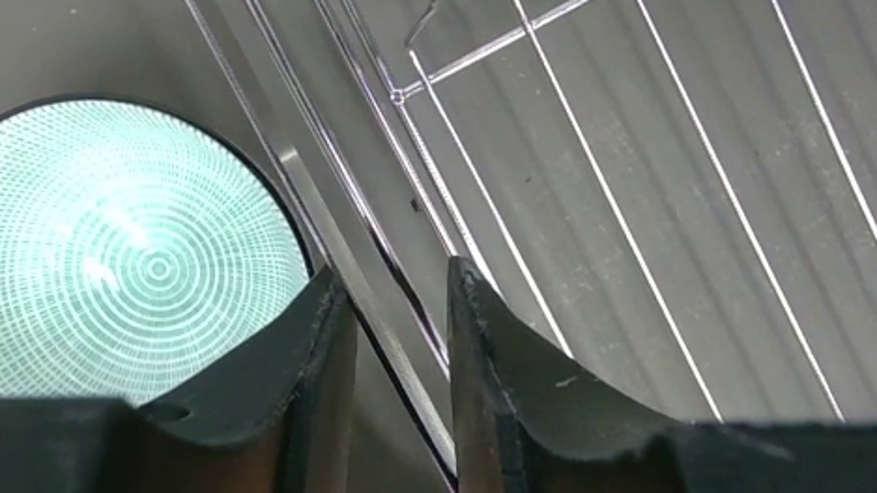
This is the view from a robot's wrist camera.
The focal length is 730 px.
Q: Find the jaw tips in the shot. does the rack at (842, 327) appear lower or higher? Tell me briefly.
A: In the shot, the rack at (842, 327) appears lower than the jaw tips.
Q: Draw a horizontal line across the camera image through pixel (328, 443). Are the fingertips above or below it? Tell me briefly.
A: In the camera image, the fingertips are above pixel (328, 443).
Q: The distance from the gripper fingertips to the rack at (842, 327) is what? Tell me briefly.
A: The rack is 162 millimeters away.
